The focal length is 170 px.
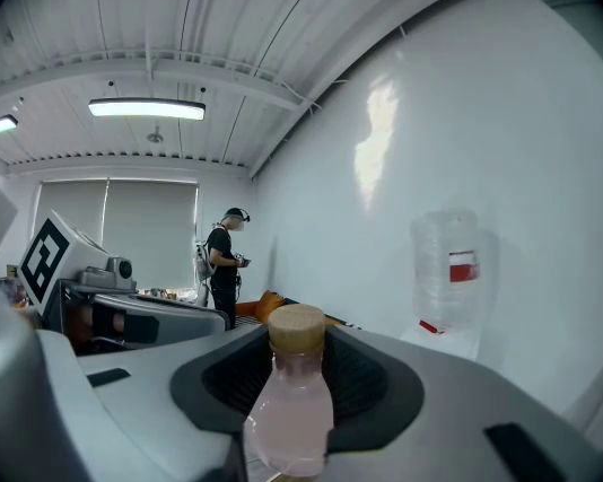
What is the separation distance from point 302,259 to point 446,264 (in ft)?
4.477

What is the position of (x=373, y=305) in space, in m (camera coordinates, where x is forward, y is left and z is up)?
(1.029, -0.472, -0.423)

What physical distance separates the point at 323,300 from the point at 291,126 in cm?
197.1

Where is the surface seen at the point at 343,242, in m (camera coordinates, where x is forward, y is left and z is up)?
(1.275, -0.323, -0.008)

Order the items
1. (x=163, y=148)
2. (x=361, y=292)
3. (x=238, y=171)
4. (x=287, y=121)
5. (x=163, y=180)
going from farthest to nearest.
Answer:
(x=238, y=171)
(x=163, y=180)
(x=163, y=148)
(x=287, y=121)
(x=361, y=292)

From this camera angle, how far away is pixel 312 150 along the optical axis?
5.352 feet

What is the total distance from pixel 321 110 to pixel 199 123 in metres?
1.534

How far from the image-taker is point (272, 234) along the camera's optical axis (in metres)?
2.362

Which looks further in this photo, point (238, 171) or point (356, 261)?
point (238, 171)

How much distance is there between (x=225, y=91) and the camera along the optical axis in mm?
1349

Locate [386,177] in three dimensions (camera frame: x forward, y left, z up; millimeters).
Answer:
(963, -531, 396)

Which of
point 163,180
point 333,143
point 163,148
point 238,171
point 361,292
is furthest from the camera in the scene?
point 238,171

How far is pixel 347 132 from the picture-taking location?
48.33 inches

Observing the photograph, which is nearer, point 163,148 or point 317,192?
point 317,192

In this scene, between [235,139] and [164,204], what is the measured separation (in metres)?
1.610

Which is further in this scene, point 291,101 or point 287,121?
point 287,121

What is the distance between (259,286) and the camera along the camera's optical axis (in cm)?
275.0

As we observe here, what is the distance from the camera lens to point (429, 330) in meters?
0.520

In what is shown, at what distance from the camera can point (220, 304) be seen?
1.580m

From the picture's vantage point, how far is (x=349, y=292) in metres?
1.208

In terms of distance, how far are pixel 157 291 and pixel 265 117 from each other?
3.065m

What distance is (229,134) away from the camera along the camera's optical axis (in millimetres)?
2076

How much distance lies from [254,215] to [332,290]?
7.177 feet
